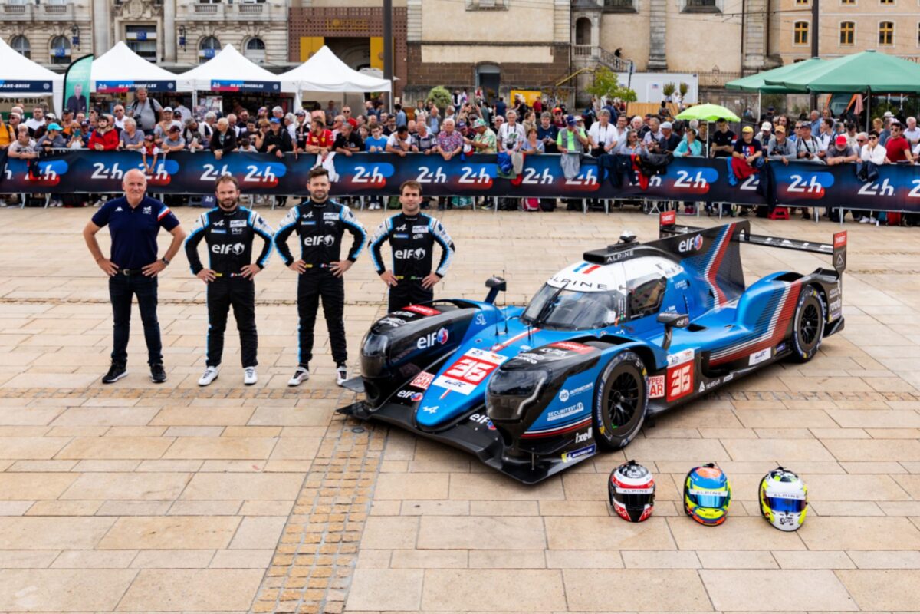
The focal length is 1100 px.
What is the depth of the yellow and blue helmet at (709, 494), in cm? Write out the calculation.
Opposite edges: (707, 463), (707, 526)
Physical span ≈ 38.2 cm
Span in the image = 526 − 463 = 63 px
Depth = focal length × physical span ÷ span in the image = 1100 × 38.2 ÷ 63 = 667.0 cm
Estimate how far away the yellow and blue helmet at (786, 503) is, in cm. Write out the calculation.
Opposite edges: (781, 466), (781, 531)
Physical span ≈ 38.9 cm
Span in the image = 531 − 466 = 65 px
Depth = focal length × physical span ÷ span in the image = 1100 × 38.9 ÷ 65 = 658.3 cm
